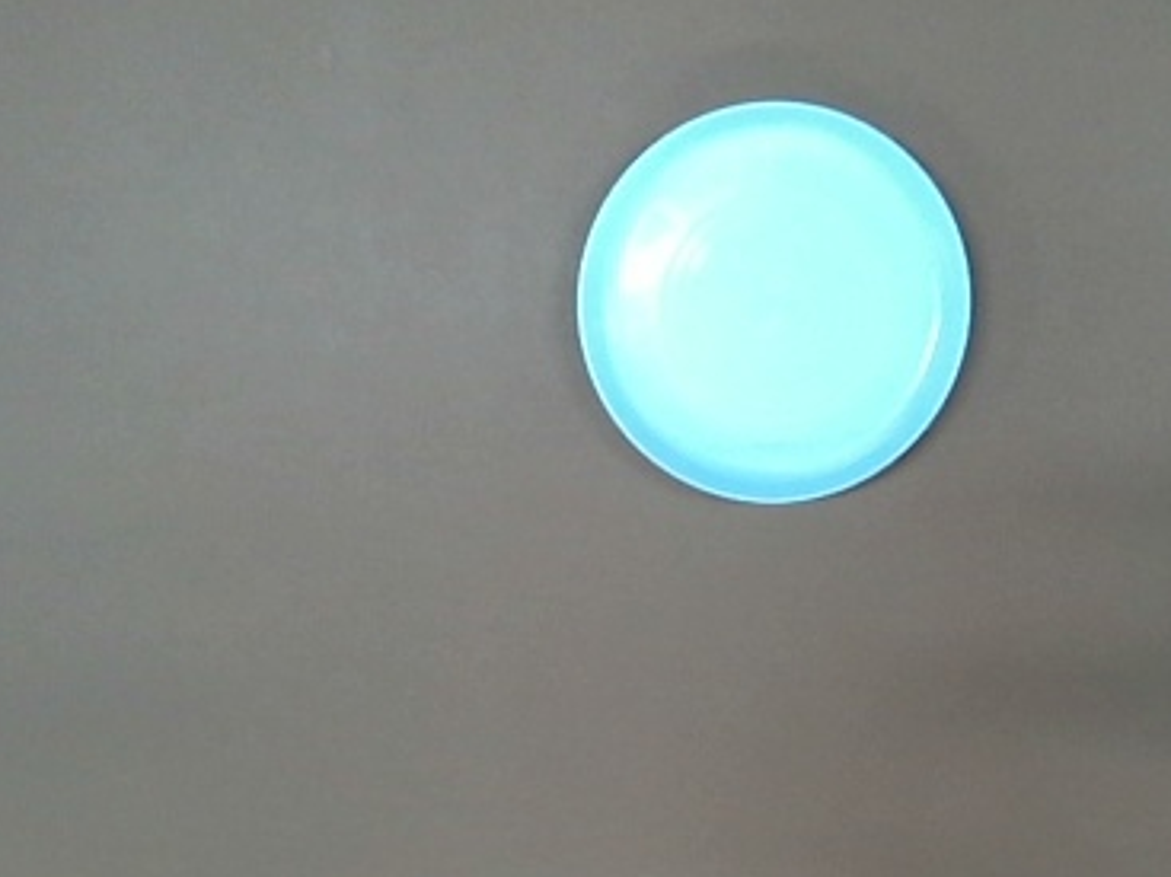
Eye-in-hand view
The true width of the blue plate is 18.5cm.
The depth at the blue plate is 59.4cm.
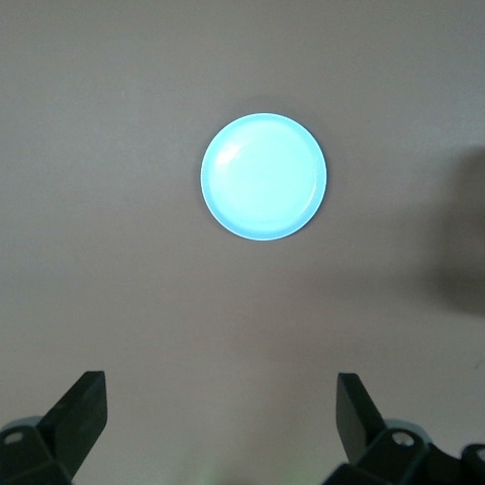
The depth at the blue plate is 58.8cm.
